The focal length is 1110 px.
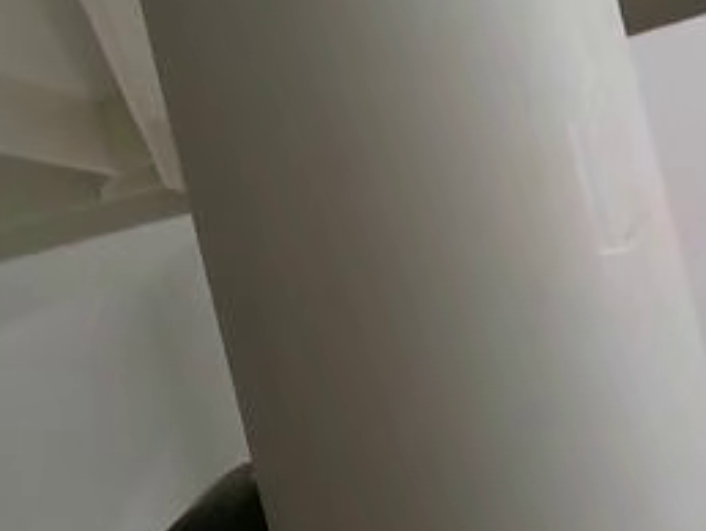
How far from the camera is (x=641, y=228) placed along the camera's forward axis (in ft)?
0.231

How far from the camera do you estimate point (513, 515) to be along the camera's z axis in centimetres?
6.4

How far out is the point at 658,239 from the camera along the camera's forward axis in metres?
0.072

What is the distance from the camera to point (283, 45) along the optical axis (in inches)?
2.73

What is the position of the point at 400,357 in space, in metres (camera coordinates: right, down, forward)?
(0.003, 0.006, 0.066)

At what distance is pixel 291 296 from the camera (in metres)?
0.070

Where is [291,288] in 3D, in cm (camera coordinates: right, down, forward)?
(-0.4, 0.2, 7.0)

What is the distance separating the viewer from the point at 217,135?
0.073 metres

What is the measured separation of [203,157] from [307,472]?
0.022 metres

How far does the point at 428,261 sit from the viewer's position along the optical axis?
0.217ft

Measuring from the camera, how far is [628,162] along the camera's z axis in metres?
0.071

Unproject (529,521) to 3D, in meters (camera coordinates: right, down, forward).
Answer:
(0.011, 0.015, 0.064)

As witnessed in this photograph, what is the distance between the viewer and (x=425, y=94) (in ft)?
0.221
